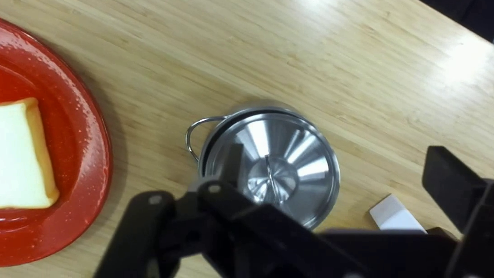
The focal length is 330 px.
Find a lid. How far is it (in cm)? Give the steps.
Position in the image: (290, 168)
Opposite edges: (223, 131), (338, 189)
Apparent size = sqrt((338 - 223)**2 + (189 - 131)**2) = 129 px
True size ~ 12.6 cm
Depth = focal length * true size / apparent size = 330 * 12.6 / 129 = 32.2 cm
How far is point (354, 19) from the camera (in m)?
0.32
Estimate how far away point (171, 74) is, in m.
0.32
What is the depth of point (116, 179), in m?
0.35
